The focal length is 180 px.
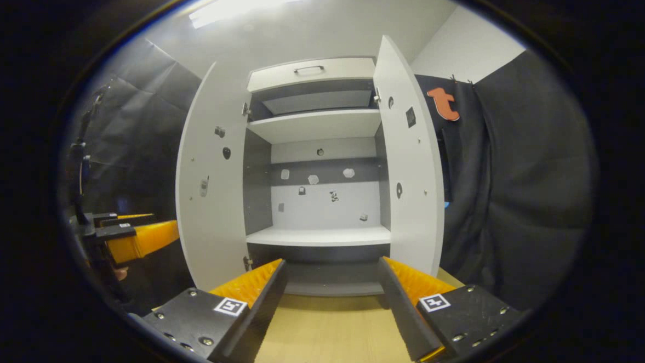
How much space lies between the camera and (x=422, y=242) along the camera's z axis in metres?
0.255

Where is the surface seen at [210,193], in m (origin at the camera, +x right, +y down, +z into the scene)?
(-0.281, 0.031, 0.375)

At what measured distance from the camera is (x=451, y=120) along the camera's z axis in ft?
2.499

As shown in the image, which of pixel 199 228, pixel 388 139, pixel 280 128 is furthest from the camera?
pixel 280 128

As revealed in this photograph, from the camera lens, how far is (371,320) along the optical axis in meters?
0.382

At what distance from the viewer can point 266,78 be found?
0.561 metres

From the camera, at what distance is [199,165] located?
33.4cm

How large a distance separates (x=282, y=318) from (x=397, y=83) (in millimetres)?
835

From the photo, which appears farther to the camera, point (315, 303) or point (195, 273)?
point (315, 303)

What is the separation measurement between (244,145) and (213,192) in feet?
0.850

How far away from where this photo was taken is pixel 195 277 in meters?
0.252

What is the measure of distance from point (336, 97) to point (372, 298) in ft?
3.090

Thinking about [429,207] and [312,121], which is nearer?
[429,207]

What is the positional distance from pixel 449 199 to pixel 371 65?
82.7cm

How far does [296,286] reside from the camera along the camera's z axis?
1.853ft

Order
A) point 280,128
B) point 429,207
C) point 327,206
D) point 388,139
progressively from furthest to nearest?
point 327,206 → point 280,128 → point 388,139 → point 429,207

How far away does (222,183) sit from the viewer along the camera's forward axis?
434 millimetres

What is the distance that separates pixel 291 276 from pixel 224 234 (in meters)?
0.413

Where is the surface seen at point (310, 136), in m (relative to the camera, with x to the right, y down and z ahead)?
(-0.051, -0.225, 0.748)

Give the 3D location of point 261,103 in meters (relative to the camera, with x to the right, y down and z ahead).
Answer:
(-0.268, -0.386, 0.664)

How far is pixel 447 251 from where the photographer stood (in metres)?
0.740

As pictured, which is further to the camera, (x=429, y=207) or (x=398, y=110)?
(x=398, y=110)

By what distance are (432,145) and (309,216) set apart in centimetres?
66.7
